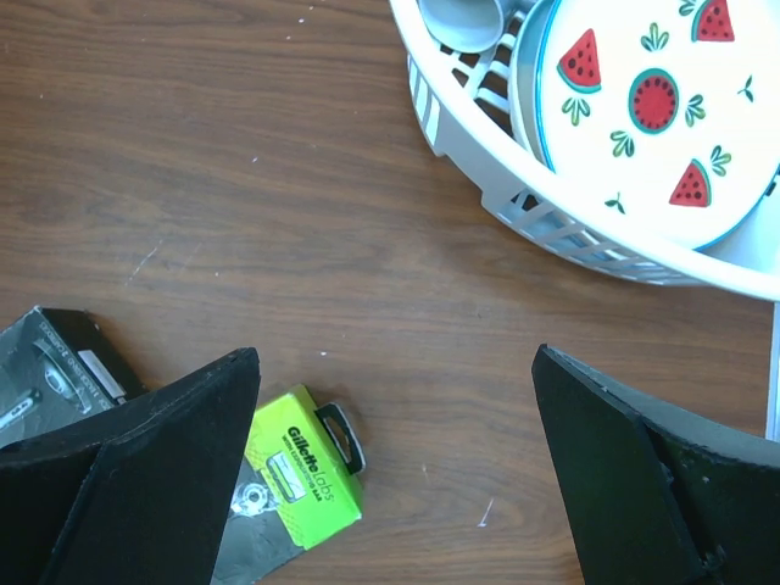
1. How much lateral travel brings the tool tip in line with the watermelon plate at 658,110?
174 mm right.
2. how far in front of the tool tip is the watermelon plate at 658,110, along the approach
219 mm.
